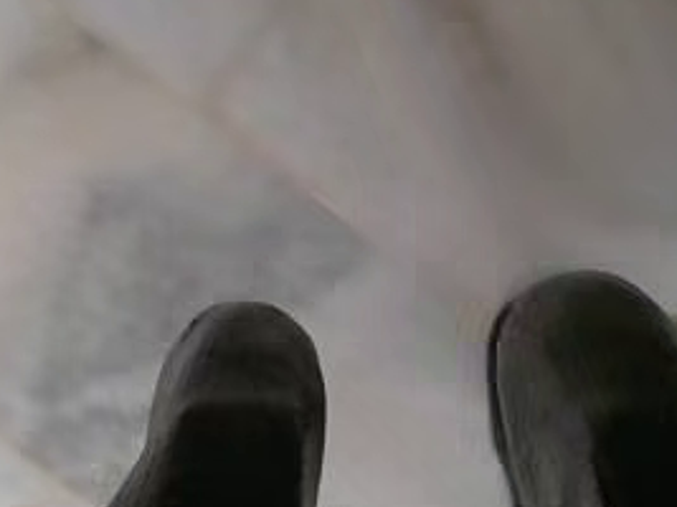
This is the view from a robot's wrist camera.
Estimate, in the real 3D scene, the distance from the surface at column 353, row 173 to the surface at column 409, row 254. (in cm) 6.2 centimetres
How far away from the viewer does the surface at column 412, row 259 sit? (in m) 0.653 metres
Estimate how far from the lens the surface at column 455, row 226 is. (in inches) 25.6 inches
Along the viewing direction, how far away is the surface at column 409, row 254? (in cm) 65.3 centimetres
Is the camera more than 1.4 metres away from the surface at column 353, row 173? No
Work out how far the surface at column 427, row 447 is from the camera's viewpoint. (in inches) 25.7 inches
